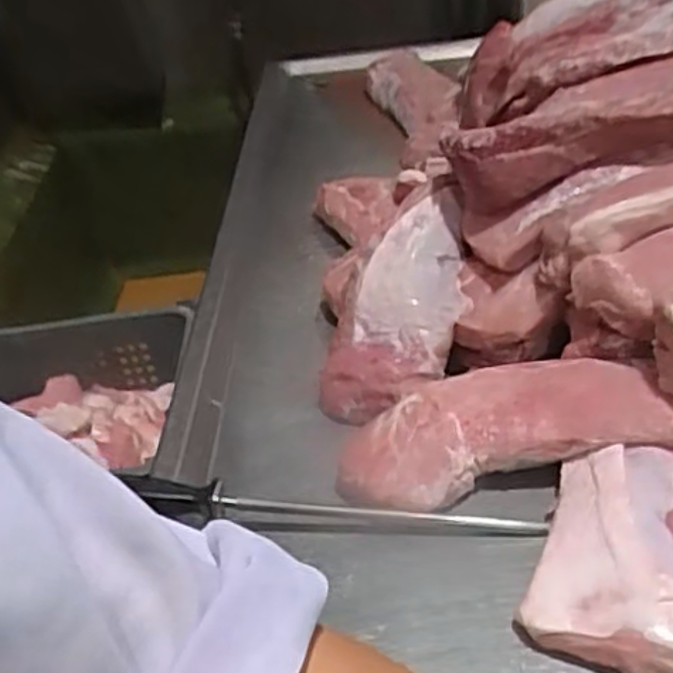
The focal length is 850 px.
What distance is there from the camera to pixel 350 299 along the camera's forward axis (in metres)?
0.917

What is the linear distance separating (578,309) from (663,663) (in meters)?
0.357

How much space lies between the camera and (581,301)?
818 millimetres

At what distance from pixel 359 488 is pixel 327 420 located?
0.497 feet

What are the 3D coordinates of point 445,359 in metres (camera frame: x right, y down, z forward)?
(0.116, 0.025, 0.902)

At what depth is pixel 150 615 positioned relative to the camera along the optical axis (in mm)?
299

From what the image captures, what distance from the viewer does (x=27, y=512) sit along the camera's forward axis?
0.868 feet

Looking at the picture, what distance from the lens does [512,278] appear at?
907 millimetres

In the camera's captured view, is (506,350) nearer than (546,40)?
Yes

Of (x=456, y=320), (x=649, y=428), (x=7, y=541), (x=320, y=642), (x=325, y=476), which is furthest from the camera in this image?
(x=456, y=320)

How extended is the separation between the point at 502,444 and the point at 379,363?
0.528 ft

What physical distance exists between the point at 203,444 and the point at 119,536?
2.053 ft

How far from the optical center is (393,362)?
0.866 metres

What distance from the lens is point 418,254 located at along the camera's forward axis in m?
0.928

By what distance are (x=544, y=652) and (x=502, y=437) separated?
206 millimetres

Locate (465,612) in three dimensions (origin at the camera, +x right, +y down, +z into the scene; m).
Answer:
(0.105, 0.225, 0.674)

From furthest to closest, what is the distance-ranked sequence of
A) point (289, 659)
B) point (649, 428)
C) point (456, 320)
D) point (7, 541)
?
point (456, 320)
point (649, 428)
point (289, 659)
point (7, 541)

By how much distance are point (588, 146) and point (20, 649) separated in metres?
0.810

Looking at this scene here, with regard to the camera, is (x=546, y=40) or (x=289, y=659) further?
(x=546, y=40)

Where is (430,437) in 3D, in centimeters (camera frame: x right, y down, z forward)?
(8.5, 9.2, 77.1)

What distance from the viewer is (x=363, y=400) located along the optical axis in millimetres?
865

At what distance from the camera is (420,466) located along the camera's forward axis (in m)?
0.761
